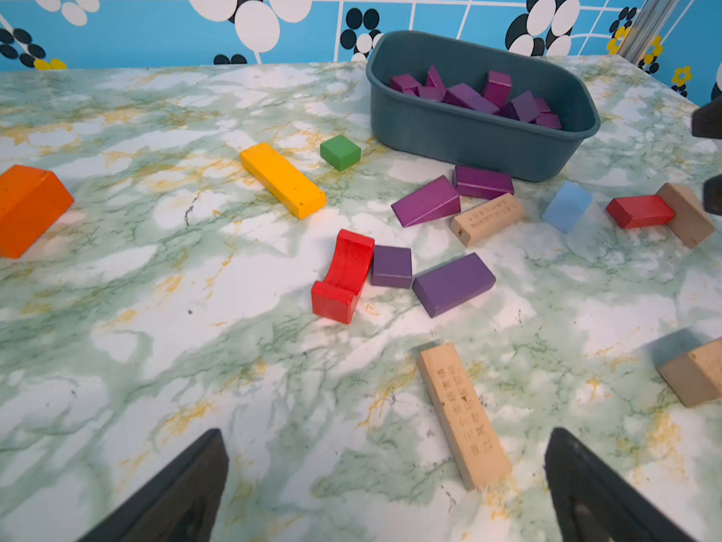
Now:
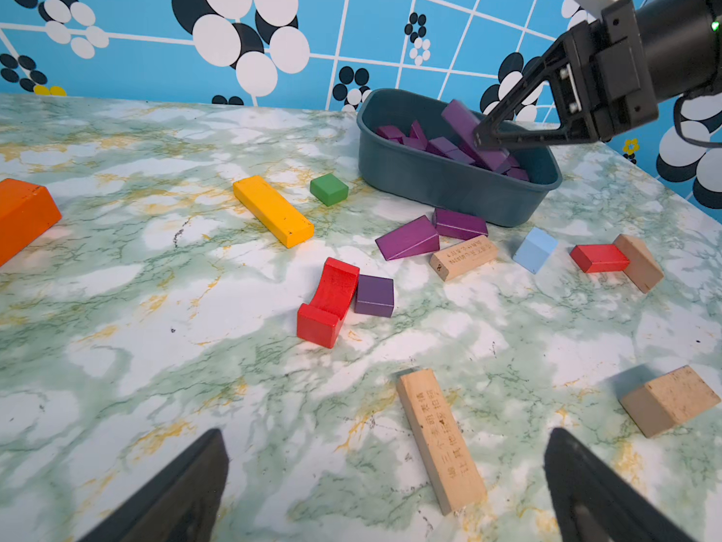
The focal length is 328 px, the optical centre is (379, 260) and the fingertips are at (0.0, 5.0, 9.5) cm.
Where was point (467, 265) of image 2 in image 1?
[491, 228]
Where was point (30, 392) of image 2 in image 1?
[62, 378]
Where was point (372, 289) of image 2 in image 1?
[388, 261]
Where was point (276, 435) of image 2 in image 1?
[297, 413]
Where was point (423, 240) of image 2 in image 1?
[442, 203]
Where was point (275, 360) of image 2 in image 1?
[292, 338]
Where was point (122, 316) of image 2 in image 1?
[141, 299]
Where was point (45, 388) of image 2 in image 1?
[75, 374]
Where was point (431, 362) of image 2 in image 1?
[453, 334]
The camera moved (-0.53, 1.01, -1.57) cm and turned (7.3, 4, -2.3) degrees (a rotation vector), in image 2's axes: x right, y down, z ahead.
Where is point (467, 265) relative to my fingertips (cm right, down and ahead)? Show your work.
In image 1: (491, 228)
Lens distortion: small
Corrected for the turn = (491, 228) rotated by (-7.3, -4, 2.3) degrees = (466, 274)
Shift in y = 274 - 265 = 9 px, too small to triangulate
Depth ≈ 32.5 cm
Right of the camera = (x - centre x) · depth / focal length = (467 - 379) · 32.5 / 328 = 8.7 cm
Down from the camera = (y - centre y) · depth / focal length = (265 - 260) · 32.5 / 328 = 0.5 cm
From the fingertips = (right, down, depth) - fingertips = (8.7, 0.5, 32.5) - (0.0, 5.0, 9.5) = (8.7, -4.5, 23.0) cm
Between the fingers? no
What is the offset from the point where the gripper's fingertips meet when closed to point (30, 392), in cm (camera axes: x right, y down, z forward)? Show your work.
In image 1: (62, 378)
Lens distortion: small
Corrected for the turn = (62, 378) rotated by (-7.3, -4, 2.3) degrees = (-12, 424)
Shift in x = -12 - 30 = -42 px
Pixels from centre = -12 - 379 = -391 px
Depth = (focal length · move right - pixels from centre · move ahead) / shift = (328 · (-0.53) - (-391) · (-1.57)) / (-42) = (-173.84 - 613.87) / (-42) = -787.71 / (-42) = 18.8 cm
Right of the camera ≈ -20.1 cm
Down from the camera ≈ 7.2 cm
From the fingertips = (right, down, depth) - fingertips = (-20.1, 7.2, 18.8) - (0.0, 5.0, 9.5) = (-20.1, 2.2, 9.3) cm
Between the fingers? no
